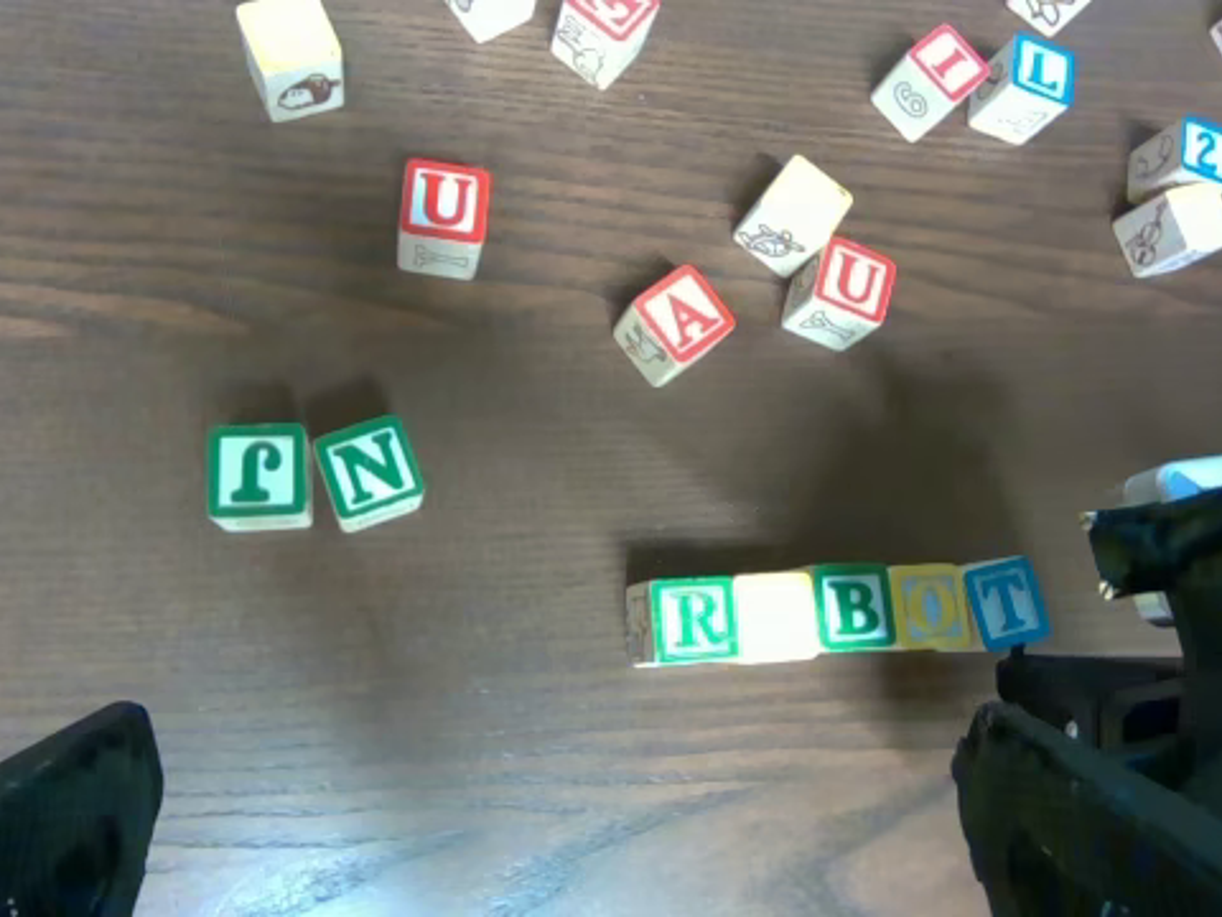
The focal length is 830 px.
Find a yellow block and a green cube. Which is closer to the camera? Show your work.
Yellow block: at (927, 589), depth ≈ 29.5 cm
Green cube: at (258, 482), depth ≈ 26.1 cm
Compare the depths: 26.1 < 29.5
Closer: green cube
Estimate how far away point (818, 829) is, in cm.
30.2
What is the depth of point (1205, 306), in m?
0.39
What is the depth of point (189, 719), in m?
0.27
